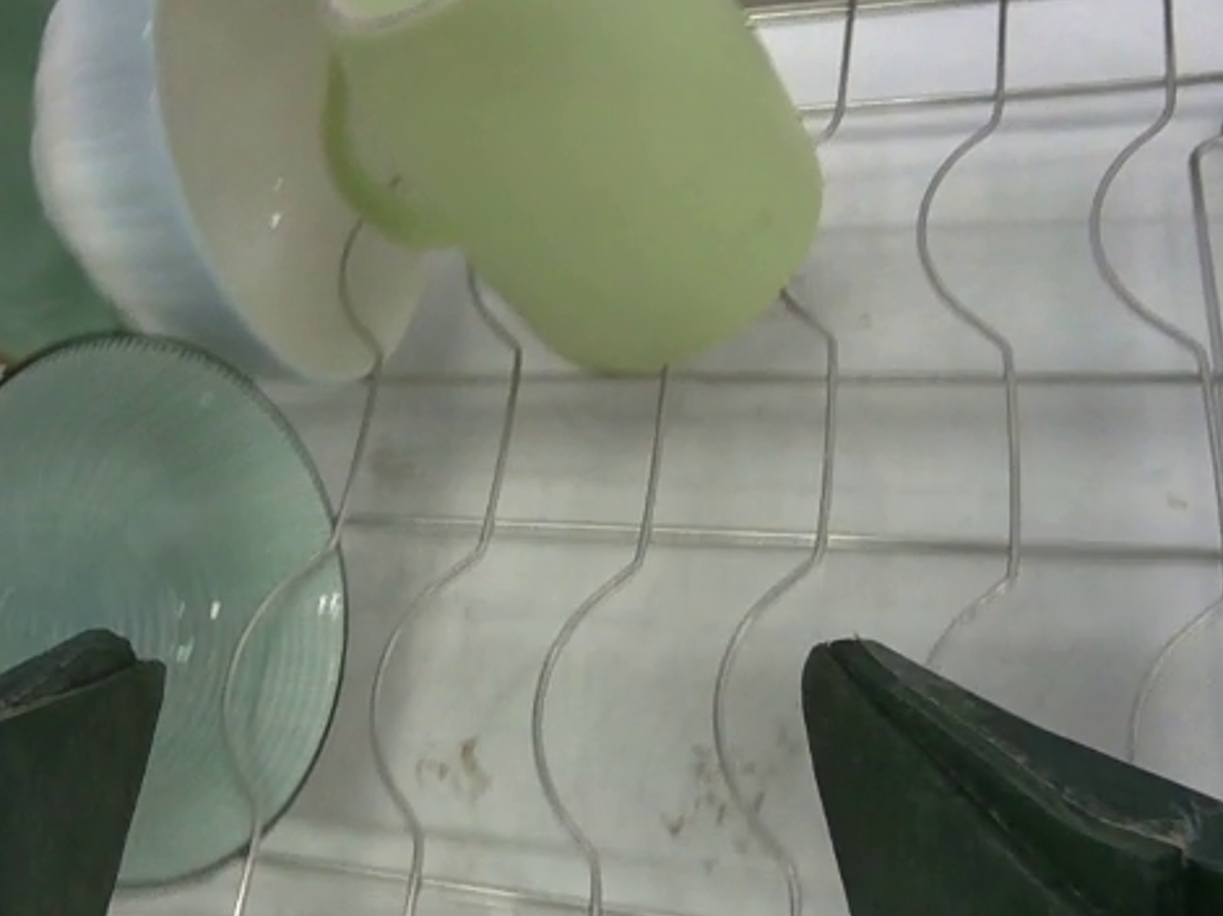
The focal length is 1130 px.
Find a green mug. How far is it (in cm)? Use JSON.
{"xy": [565, 136], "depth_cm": 21.9}
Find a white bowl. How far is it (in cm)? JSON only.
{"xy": [188, 193], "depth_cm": 22.9}
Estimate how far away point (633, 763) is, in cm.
27.7
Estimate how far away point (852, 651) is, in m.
0.139
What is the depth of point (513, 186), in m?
0.230
